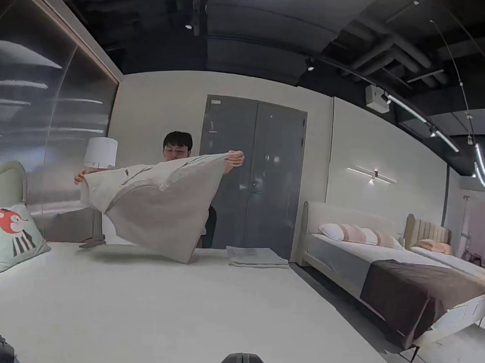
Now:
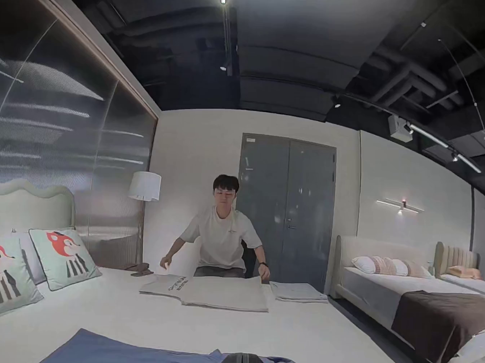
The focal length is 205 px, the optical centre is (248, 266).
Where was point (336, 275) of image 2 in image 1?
[303, 242]
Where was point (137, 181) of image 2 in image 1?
[93, 147]
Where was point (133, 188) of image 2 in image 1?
[88, 155]
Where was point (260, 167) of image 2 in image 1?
[224, 129]
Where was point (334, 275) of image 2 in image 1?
[300, 242]
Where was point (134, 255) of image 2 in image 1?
[91, 228]
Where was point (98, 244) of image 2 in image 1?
[54, 220]
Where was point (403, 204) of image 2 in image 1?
[375, 173]
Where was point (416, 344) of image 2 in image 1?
[387, 314]
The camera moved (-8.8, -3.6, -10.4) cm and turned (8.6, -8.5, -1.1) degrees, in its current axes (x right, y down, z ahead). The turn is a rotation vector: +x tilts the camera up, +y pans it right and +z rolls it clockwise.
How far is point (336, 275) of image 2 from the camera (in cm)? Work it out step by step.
Match in image 1: (303, 242)
Lens distortion: too large to triangulate
Estimated depth ≈ 280.9 cm
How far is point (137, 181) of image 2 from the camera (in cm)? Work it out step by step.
Match in image 1: (93, 147)
Lens distortion: too large to triangulate
Estimated depth ≈ 192.6 cm
